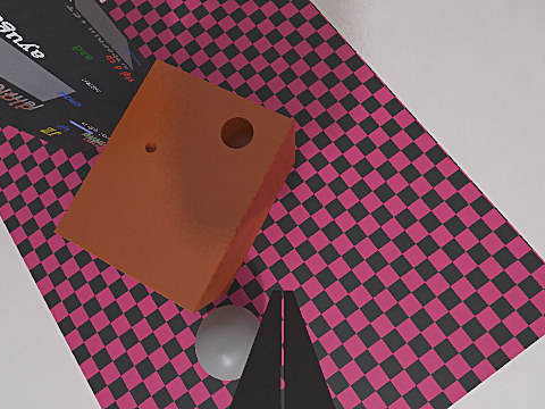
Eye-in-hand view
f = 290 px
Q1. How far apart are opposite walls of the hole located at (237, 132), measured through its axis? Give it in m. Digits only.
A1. 0.016

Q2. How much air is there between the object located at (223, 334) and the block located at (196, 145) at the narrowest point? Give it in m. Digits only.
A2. 0.006

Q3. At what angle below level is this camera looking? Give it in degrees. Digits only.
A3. 80

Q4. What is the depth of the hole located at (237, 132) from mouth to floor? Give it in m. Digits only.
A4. 0.015

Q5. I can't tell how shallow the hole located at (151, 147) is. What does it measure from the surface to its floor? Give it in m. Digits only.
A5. 0.004

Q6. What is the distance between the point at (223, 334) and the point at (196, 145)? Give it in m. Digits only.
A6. 0.099

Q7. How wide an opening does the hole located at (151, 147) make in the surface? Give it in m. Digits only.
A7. 0.006

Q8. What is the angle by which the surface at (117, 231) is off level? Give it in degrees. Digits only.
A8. 0

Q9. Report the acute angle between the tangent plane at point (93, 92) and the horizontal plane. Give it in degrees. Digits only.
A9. 90

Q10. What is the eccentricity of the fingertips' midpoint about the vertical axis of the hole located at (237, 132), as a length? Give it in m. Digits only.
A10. 0.082

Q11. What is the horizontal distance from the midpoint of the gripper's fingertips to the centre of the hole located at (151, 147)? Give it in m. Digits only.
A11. 0.097

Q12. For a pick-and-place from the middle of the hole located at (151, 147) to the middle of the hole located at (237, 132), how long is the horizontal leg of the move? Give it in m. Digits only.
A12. 0.043

